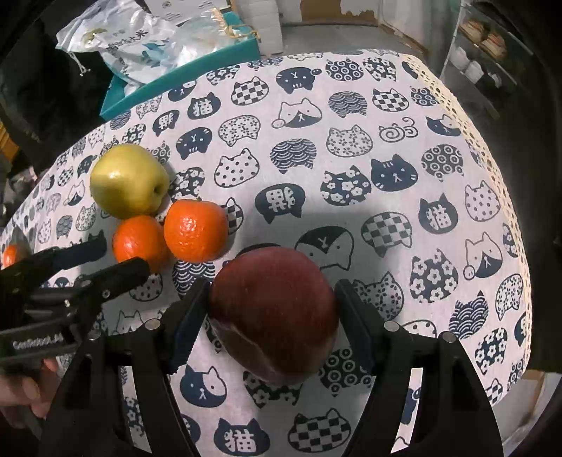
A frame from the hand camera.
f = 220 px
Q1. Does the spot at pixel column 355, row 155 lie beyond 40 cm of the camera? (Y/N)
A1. N

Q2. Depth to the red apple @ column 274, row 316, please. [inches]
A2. 3.2 in

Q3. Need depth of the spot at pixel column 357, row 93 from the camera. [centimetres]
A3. 18.0 cm

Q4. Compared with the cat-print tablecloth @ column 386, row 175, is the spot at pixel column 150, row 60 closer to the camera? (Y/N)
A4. N

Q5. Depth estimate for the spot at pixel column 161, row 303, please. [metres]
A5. 0.156 m

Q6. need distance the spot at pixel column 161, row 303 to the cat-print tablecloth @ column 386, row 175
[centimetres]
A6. 21.3 cm

